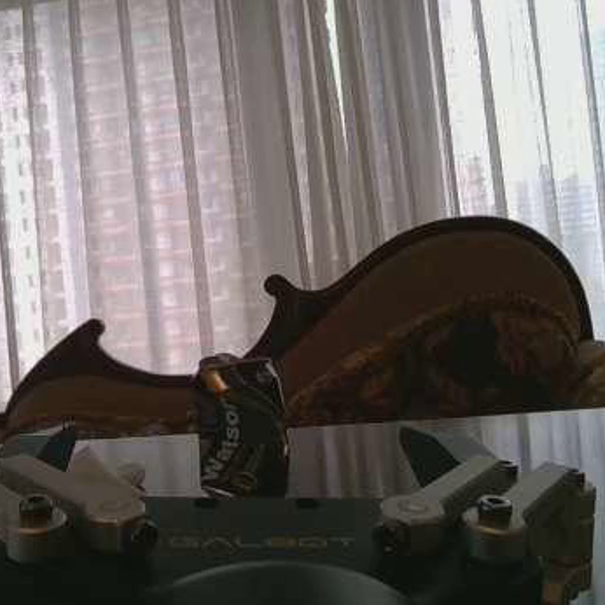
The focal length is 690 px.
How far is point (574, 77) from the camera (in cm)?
233.0
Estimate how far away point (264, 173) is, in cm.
249.2
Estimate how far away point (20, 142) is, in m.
2.639
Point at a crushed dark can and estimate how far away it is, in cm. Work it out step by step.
Pixel: (240, 406)
Edges: (198, 430), (284, 422)
Apparent size = sqrt((284 - 198)^2 + (430 - 422)^2) = 86 px
Real size ≈ 5.6 cm
Depth = focal length * real size / apparent size = 690 * 5.6 / 86 = 44.9 cm
